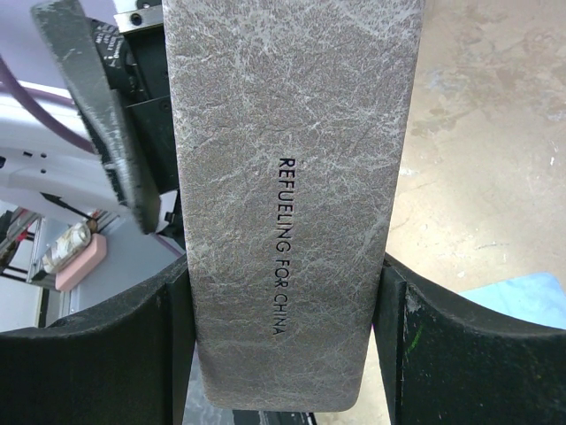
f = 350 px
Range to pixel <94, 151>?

That's 0.321 metres.

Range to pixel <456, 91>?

That's 0.473 metres.

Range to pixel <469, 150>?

That's 0.431 metres.

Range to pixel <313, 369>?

That's 0.132 metres.

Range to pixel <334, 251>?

That's 0.111 metres.

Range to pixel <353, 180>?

That's 0.101 metres.

